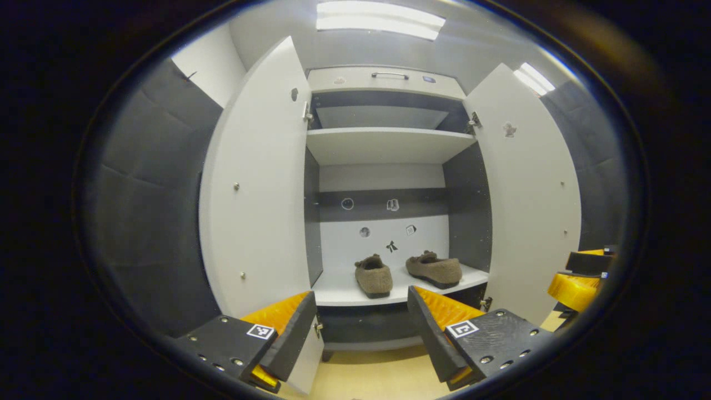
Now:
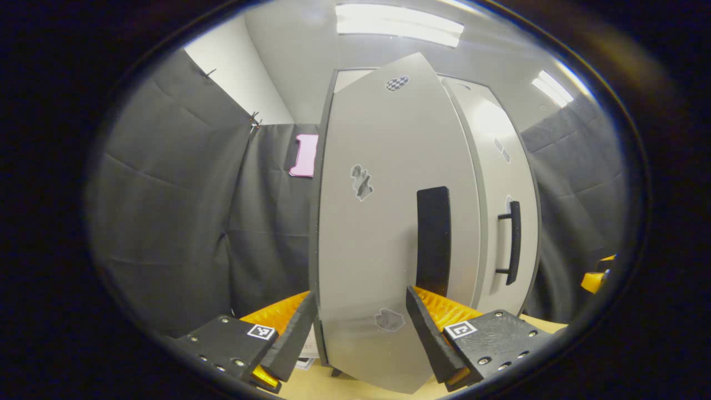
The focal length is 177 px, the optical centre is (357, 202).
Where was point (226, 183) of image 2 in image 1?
hidden
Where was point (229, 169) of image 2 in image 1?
hidden
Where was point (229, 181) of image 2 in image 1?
hidden
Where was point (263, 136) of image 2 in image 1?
hidden
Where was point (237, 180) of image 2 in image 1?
hidden
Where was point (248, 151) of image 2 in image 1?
hidden
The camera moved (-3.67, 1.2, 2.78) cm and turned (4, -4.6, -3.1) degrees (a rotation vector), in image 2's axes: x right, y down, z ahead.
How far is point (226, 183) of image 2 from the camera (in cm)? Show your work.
In image 1: hidden, so can't triangulate
Depth by eye ≈ 77.9 cm
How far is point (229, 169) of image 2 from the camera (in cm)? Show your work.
In image 1: hidden, so can't triangulate
Depth by eye ≈ 80.0 cm
